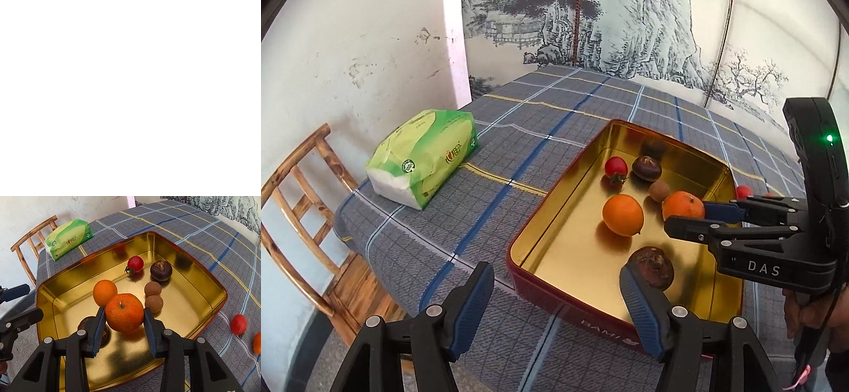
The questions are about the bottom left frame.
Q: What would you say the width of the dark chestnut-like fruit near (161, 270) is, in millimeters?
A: 37mm
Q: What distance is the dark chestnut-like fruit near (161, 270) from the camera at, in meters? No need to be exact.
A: 0.17m
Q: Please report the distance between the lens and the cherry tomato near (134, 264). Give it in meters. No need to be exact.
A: 0.19m
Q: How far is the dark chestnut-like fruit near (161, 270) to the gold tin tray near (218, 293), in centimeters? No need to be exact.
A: 10cm
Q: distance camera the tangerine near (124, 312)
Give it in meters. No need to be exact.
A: 0.10m
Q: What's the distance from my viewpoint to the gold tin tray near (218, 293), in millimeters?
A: 114mm
